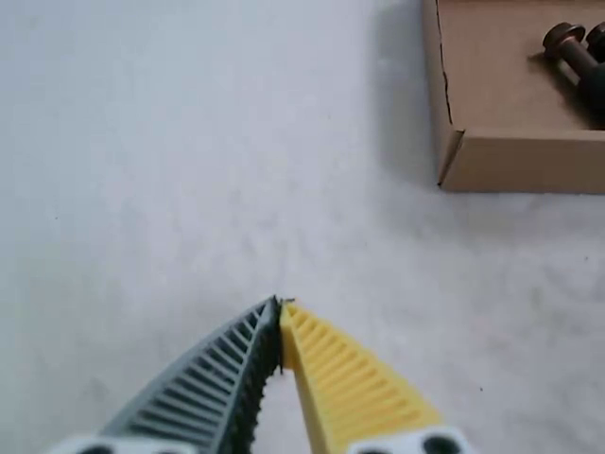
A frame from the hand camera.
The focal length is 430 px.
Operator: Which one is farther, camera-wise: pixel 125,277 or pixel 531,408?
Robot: Pixel 125,277
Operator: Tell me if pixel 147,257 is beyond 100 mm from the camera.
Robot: Yes
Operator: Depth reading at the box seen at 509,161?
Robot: 177 mm
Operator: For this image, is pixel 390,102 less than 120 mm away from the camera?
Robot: No
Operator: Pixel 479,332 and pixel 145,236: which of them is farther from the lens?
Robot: Pixel 145,236
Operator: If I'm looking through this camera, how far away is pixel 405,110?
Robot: 227 mm
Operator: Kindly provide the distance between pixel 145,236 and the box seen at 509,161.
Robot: 167 mm
